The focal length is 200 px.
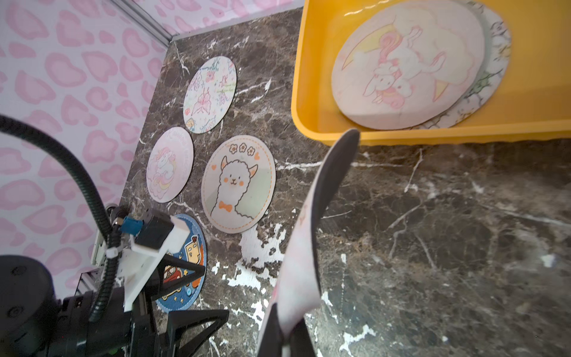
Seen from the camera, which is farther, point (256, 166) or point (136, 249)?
point (256, 166)

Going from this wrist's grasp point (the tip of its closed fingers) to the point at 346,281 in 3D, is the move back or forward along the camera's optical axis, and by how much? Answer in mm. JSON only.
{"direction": "forward", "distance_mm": 170}

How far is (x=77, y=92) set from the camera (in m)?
0.520

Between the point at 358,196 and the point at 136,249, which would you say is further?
the point at 358,196

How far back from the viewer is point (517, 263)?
7.75 inches

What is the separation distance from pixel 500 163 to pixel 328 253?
21.6 centimetres

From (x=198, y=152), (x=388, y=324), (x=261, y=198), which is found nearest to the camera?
(x=388, y=324)

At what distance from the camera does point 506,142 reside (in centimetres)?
21.6

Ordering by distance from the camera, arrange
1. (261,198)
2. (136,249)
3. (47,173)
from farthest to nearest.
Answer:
(47,173) → (261,198) → (136,249)

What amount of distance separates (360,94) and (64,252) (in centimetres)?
82.0

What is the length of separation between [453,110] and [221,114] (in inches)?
15.58

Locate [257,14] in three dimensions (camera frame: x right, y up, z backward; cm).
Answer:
(-5.9, 35.5, -46.5)

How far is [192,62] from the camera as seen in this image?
1.753ft

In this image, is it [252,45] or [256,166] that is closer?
[256,166]

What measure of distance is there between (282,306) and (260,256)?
27.6 cm

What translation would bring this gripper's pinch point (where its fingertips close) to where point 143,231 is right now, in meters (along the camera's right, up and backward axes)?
(-0.146, 0.001, -0.108)

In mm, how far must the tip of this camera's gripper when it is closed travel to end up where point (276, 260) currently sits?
232

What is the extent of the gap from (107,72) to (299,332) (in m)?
0.773

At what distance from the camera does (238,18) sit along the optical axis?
0.497m

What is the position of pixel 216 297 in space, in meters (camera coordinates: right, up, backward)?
(-0.119, -0.198, -0.356)

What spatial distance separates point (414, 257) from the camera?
23.6 cm

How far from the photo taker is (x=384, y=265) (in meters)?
0.248

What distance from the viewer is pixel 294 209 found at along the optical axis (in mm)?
319

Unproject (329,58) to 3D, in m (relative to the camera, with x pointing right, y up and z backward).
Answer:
(0.076, 0.183, -0.326)

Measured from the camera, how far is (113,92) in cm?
58.0

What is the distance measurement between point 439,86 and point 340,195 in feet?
0.562

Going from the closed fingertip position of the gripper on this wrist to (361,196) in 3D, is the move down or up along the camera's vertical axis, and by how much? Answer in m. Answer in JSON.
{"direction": "up", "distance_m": 0.028}
